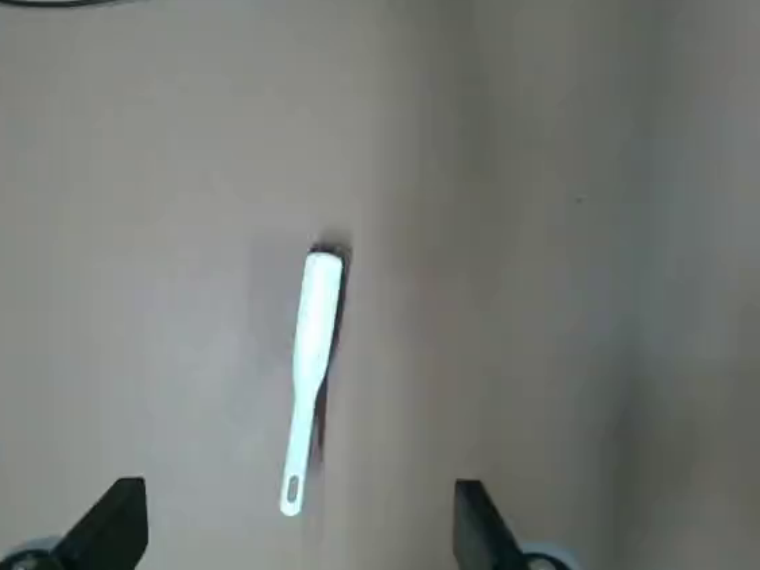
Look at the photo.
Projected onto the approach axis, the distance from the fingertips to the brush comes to 40.5 centimetres.
